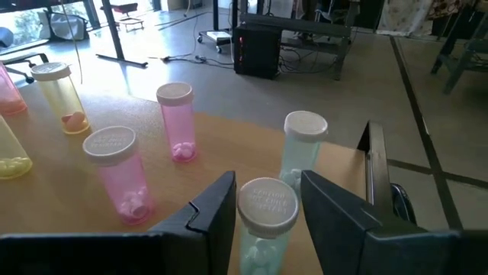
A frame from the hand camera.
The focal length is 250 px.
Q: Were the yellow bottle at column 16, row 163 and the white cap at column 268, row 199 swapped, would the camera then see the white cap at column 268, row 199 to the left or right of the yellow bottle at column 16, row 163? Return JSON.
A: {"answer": "left"}
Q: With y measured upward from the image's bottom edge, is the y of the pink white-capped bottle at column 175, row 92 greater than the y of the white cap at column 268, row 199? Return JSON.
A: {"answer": "yes"}
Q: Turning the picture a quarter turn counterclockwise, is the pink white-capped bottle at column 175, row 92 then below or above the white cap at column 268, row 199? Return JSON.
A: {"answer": "below"}
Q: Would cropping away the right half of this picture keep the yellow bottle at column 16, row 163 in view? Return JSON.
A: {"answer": "yes"}
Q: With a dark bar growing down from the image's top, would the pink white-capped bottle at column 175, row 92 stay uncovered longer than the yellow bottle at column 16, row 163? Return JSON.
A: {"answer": "no"}
